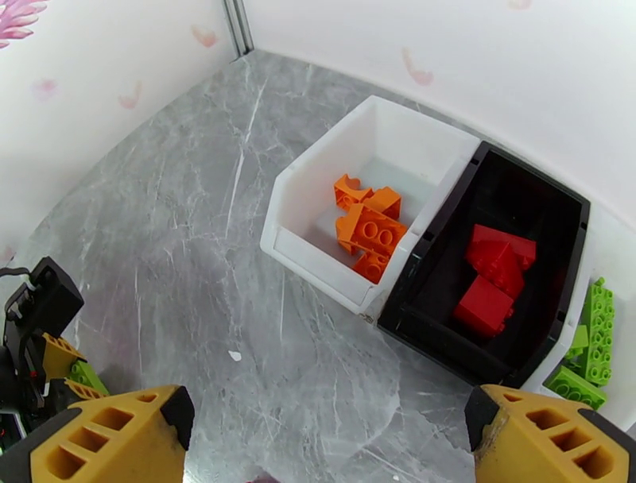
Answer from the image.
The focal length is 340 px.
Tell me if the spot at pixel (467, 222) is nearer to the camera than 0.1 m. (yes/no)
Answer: no
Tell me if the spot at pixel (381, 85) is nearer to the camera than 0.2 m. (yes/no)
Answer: no
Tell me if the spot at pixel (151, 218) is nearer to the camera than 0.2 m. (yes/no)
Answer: no
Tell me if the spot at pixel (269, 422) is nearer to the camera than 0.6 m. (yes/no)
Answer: yes
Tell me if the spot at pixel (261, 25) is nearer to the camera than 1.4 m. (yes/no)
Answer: yes
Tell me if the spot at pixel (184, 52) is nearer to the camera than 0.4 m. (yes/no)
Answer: no
